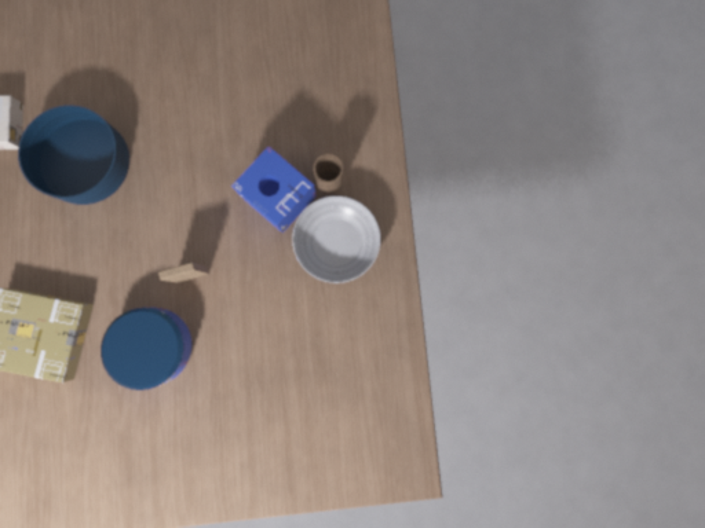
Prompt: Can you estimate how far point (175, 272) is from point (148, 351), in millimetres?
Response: 87

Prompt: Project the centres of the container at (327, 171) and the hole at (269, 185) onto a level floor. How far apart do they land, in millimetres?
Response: 64

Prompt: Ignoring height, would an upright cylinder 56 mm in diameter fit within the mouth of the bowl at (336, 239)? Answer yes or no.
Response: Yes.

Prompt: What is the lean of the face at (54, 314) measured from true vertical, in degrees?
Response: 90

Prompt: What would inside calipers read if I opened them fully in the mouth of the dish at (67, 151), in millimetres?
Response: 100

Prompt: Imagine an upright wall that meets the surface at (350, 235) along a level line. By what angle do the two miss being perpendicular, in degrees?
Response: 1

